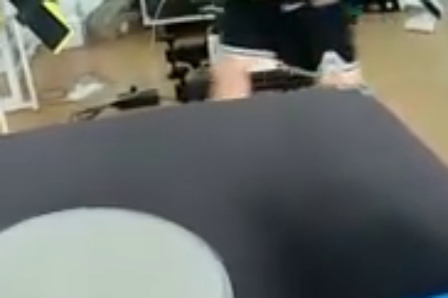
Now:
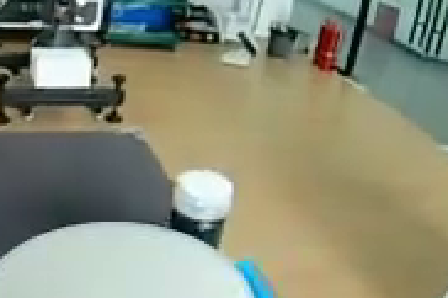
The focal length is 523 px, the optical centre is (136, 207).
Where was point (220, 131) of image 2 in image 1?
[422, 101]
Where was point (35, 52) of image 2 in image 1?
[212, 42]
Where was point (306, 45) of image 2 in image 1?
out of view
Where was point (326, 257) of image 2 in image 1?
out of view
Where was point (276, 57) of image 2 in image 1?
out of view
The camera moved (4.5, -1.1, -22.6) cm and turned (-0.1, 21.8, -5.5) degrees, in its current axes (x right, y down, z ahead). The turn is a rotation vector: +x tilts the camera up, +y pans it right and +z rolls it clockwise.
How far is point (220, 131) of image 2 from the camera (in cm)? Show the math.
In image 1: (422, 101)
Lens distortion: too large to triangulate
Depth ≈ 281.1 cm
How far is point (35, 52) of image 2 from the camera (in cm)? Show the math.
In image 1: (212, 42)
Lens distortion: too large to triangulate
Depth ≈ 256.3 cm
